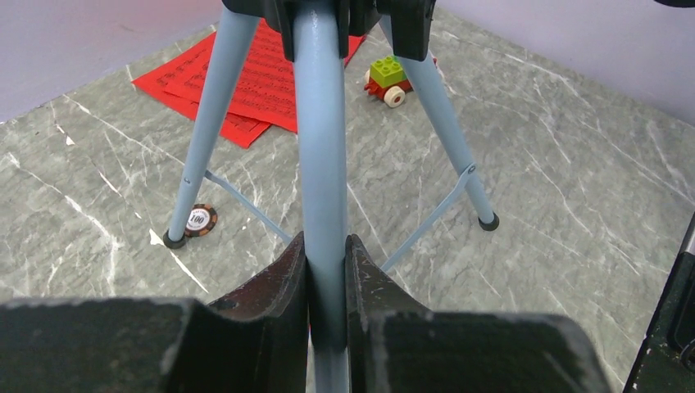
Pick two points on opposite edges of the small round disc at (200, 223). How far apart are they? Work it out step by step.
Actual span ≈ 3.7 cm
Opposite edges: (196, 235), (208, 204)
Span in the image = √((208 − 196)² + (235 − 204)²) = 33 px
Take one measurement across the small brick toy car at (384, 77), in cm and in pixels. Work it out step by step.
Actual span ≈ 5.8 cm
Opposite edges: (370, 67), (405, 92)
Span in the image = √((405 − 370)² + (92 − 67)²) = 43 px
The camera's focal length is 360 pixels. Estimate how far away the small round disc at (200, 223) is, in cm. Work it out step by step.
Depth = focal length × actual span ÷ span in the image = 360 × 3.7 ÷ 33 = 40.4 cm
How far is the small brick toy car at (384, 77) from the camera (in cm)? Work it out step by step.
Depth = focal length × actual span ÷ span in the image = 360 × 5.8 ÷ 43 = 48.6 cm
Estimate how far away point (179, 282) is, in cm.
34.1
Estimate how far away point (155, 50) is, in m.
0.540
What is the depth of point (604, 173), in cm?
43.6
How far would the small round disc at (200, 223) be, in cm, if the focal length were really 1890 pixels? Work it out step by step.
Depth = focal length × actual span ÷ span in the image = 1890 × 3.7 ÷ 33 = 211.9 cm
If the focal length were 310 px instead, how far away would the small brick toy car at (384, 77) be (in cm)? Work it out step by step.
Depth = focal length × actual span ÷ span in the image = 310 × 5.8 ÷ 43 = 41.8 cm
